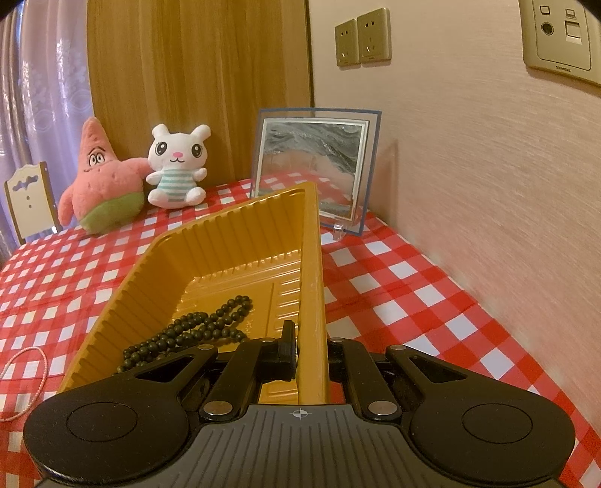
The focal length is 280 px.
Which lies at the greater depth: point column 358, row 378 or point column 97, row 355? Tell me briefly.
Point column 97, row 355 sits farther back.
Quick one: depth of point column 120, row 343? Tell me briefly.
Roughly 18.1 cm.
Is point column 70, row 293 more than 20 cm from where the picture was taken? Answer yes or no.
yes
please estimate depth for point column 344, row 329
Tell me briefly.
25.7 cm.
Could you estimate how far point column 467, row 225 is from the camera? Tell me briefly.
26.7 cm from the camera.
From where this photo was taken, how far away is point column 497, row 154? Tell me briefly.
Somewhere near 20.4 cm.
